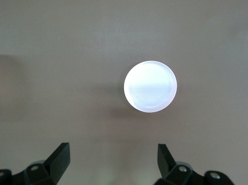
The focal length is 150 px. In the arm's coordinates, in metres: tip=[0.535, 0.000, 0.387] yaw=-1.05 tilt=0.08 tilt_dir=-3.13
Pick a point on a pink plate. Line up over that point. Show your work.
Pink plate: pixel (150, 86)
Where the gripper would land: (124, 90)
Offset right in the image ≈ 0.091 m
Offset up in the image ≈ 0.012 m
Image right, in the arm's axes = (cos(yaw), sin(yaw)) = (cos(-1.05), sin(-1.05)) = (0.498, -0.867)
Image up, in the arm's axes = (-sin(yaw), cos(yaw)) = (0.867, 0.498)
Move = offset right × image right + offset up × image up = 0.091 × (0.498, -0.867) + 0.012 × (0.867, 0.498) = (0.056, -0.073) m
Goal = tip + move = (0.535, 0.000) + (0.056, -0.073) = (0.591, -0.073) m
Length of the move = √(0.056² + (-0.073)²) = 0.092 m
Lined up before moving (within 0.02 m)? 0.092 ≥ 0.02, so no
